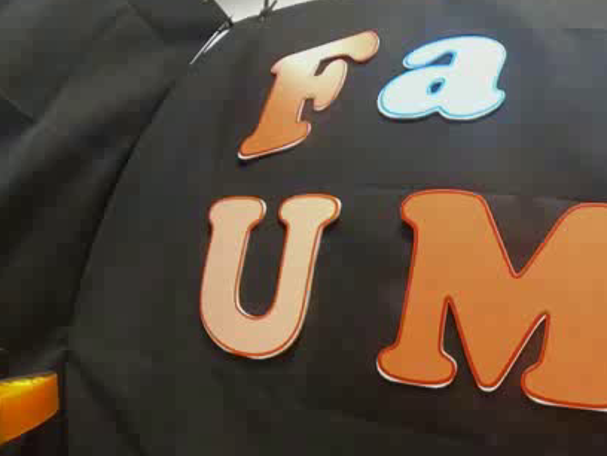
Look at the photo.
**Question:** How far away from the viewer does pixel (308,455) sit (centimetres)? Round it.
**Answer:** 65 centimetres

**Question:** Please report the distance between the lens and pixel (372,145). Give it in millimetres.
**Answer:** 812 millimetres

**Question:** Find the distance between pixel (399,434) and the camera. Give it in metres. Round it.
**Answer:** 0.59 metres

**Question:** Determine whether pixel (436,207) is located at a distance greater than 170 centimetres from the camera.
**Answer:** No

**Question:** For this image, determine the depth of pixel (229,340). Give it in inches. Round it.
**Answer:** 31 inches

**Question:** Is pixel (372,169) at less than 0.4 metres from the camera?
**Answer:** No

